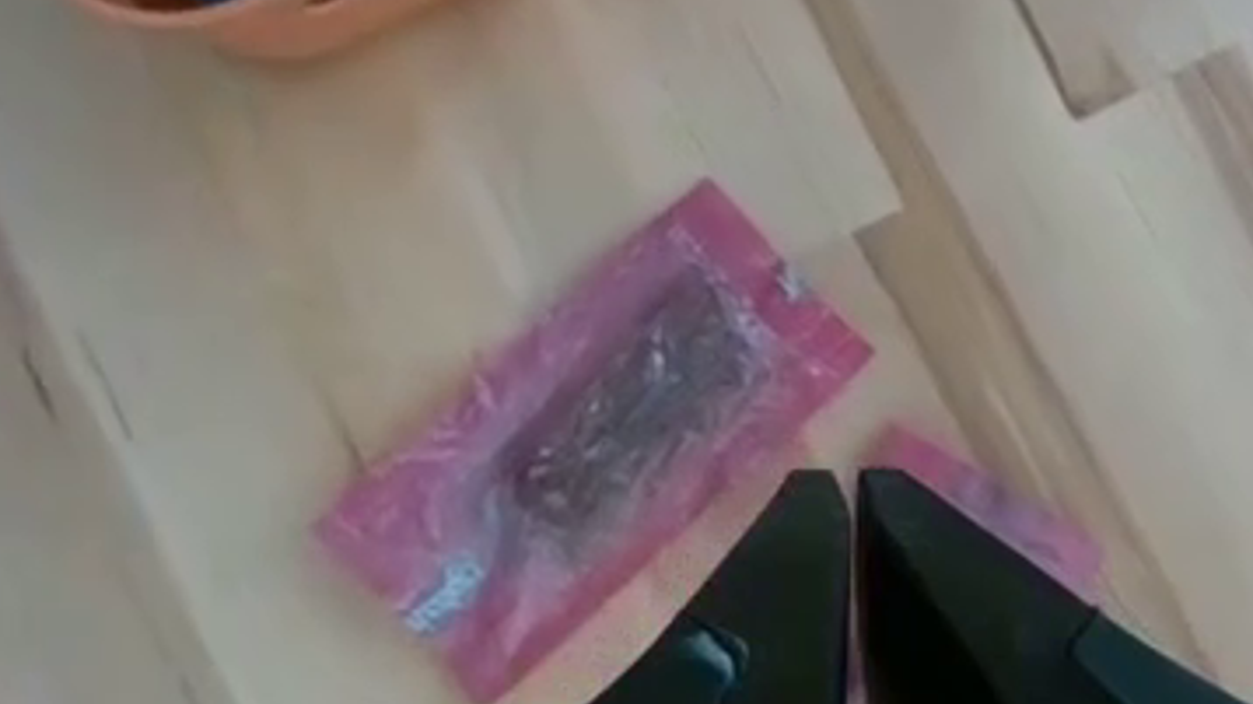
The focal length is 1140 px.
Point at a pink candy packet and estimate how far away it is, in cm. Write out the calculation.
Pixel: (642, 401)
Edges: (399, 612), (789, 271)
Size in pixels = √((789 - 399)² + (612 - 271)²) = 518 px
Physical size ≈ 11.0 cm
Depth = focal length · physical size / size in pixels = 1140 · 11.0 / 518 = 24.2 cm
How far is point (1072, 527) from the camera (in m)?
0.254
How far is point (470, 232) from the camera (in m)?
0.248
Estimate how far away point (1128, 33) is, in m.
0.260
